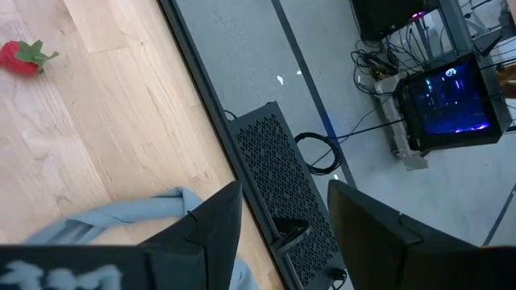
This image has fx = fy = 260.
> In the end effector's frame, what displacement reaches the strawberry? Report lengths in cm.
Move the gripper 25.2 cm to the left, 4.8 cm up and 18.3 cm forward.
